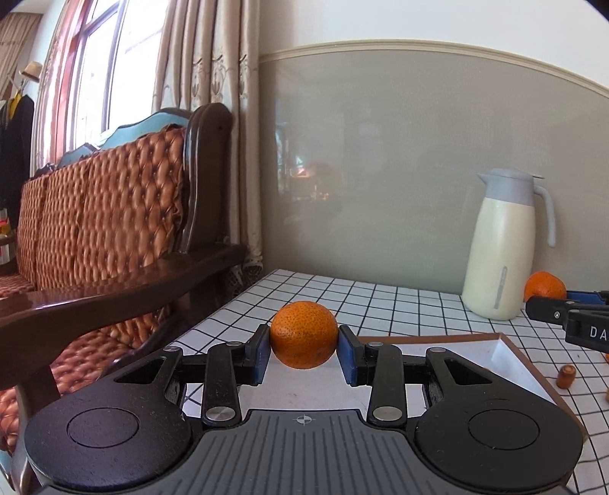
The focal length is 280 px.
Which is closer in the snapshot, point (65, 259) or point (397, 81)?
point (397, 81)

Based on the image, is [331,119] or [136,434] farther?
[331,119]

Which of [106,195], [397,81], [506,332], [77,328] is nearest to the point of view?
[77,328]

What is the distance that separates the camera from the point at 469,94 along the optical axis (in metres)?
0.46

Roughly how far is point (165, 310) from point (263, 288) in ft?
0.72

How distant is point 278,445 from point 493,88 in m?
0.70

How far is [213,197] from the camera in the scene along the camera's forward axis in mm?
604

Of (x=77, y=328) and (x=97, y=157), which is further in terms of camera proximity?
(x=97, y=157)

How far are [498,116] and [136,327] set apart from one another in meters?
0.95

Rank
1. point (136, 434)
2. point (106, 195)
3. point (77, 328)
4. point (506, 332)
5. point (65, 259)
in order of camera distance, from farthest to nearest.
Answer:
point (65, 259), point (106, 195), point (506, 332), point (77, 328), point (136, 434)

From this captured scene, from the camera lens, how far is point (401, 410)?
0.202 feet

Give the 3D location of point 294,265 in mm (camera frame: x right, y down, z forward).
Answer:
(-22, 6, 716)

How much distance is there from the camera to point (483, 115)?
460 mm

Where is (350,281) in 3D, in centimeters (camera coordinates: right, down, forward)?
(10.3, 4.2, 61.8)

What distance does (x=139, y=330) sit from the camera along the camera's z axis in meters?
0.58

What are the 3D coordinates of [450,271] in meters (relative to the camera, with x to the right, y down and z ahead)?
(0.327, 0.020, 0.577)

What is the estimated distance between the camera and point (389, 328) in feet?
1.41

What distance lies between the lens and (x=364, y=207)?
0.62 metres

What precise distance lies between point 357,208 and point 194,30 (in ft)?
2.21

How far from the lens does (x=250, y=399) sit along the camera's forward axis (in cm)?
27.4

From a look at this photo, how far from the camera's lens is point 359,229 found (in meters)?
0.63

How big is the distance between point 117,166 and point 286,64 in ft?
1.69

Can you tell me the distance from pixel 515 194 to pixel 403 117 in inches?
11.37
